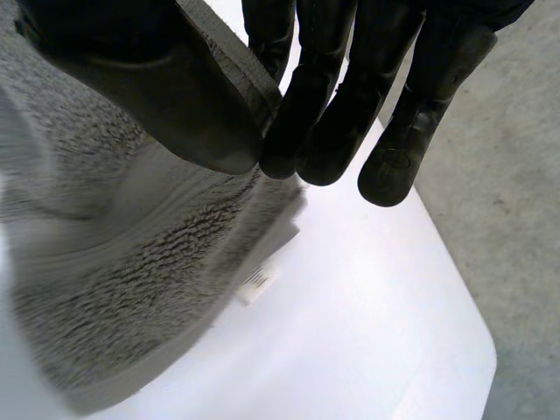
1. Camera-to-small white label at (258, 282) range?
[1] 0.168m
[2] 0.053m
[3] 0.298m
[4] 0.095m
[3] 0.298m
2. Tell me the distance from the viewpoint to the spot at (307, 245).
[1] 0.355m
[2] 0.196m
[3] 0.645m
[1] 0.355m
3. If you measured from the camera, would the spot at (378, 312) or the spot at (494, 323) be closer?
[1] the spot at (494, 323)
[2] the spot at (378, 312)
[2] the spot at (378, 312)
